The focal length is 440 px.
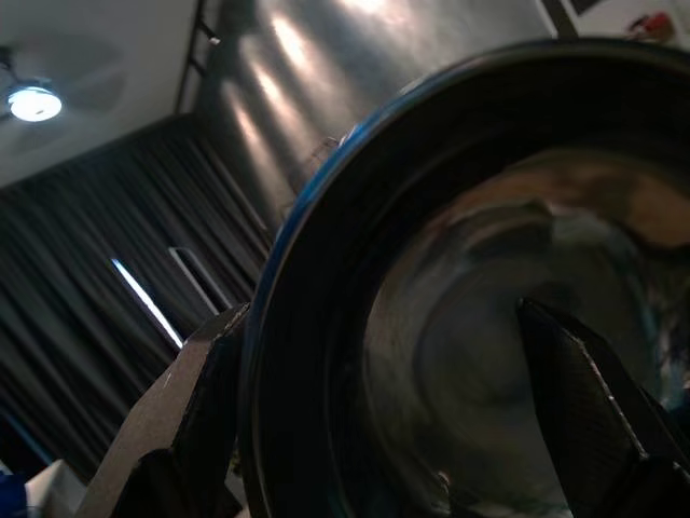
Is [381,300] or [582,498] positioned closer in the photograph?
[582,498]

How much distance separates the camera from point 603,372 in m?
0.073

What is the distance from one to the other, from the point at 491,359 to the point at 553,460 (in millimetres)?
35

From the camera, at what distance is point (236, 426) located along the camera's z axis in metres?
0.079

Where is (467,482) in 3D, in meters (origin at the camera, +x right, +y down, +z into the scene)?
(0.030, 0.057, 0.111)

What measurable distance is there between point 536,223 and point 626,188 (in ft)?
0.072

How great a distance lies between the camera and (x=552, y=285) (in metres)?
0.119

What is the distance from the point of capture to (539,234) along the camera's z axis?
11.6 centimetres

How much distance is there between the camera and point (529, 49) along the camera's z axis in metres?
0.077

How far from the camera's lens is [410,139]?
85mm

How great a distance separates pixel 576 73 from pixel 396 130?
1.39 inches

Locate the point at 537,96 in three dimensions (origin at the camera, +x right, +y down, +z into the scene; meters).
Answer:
(0.037, -0.031, 0.086)

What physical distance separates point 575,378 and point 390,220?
49mm

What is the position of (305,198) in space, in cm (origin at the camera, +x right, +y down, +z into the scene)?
(-0.8, -1.1, 8.3)

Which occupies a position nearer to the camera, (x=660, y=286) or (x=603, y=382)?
(x=603, y=382)

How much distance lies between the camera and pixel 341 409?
0.346 feet

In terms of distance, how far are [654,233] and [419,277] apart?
6.0 cm

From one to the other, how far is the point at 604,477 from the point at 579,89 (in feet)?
0.242

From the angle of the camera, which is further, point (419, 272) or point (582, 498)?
point (419, 272)

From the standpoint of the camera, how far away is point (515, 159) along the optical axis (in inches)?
4.05

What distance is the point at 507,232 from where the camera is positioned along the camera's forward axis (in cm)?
11.5
